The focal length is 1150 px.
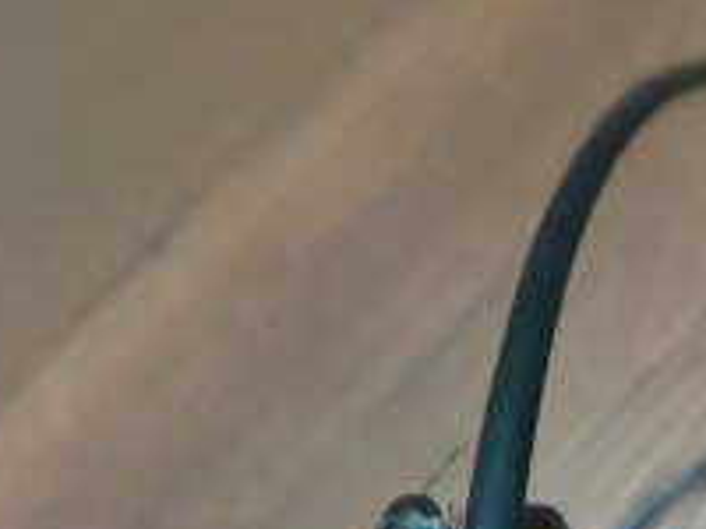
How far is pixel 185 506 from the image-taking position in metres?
0.53

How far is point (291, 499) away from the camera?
510mm

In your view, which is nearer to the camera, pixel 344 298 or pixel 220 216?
pixel 344 298

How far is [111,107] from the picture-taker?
0.55m

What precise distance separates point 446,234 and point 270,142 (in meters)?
0.13

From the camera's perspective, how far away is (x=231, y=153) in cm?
60.5

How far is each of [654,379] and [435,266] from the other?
122 mm

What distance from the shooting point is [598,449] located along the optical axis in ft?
1.49

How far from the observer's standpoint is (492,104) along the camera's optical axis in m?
0.56

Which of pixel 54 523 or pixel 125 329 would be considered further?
pixel 125 329

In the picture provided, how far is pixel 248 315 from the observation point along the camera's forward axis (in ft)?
1.87

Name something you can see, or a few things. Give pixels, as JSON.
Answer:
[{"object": "cable", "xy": [534, 298]}]

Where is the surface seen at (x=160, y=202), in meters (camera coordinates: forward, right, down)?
(0.596, -0.095, -0.033)

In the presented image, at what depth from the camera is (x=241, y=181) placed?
2.018 ft

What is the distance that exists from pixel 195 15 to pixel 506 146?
0.526 ft

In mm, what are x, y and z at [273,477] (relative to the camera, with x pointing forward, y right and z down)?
(519, -32, 91)

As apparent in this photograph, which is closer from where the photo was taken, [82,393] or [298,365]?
[298,365]

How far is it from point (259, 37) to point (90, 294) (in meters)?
0.15
